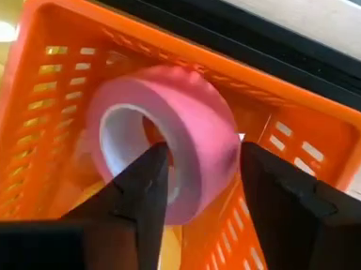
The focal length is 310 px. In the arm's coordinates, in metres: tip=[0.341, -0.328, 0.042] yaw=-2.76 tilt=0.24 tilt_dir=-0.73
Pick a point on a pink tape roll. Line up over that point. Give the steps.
Pink tape roll: at (169, 140)
Spot straight below the gripper: (210, 153)
Offset right in the image ≈ -0.014 m
Offset up in the image ≈ 0.005 m
Image right, in the arm's axes = (cos(yaw), sin(yaw)) = (cos(-2.76), sin(-2.76)) = (-0.928, -0.372)
Image up, in the arm's axes = (-sin(yaw), cos(yaw)) = (0.372, -0.928)
Move = offset right × image right + offset up × image up = -0.014 × (-0.928, -0.372) + 0.005 × (0.372, -0.928) = (0.015, 0.001) m
New position = tip + move = (0.341, -0.328) + (0.015, 0.001) = (0.356, -0.327) m
Distance to move = √(0.015² + 0.001²) = 0.015 m
Lined up to begin with (within 0.02 m)? 0.015 < 0.02, so yes
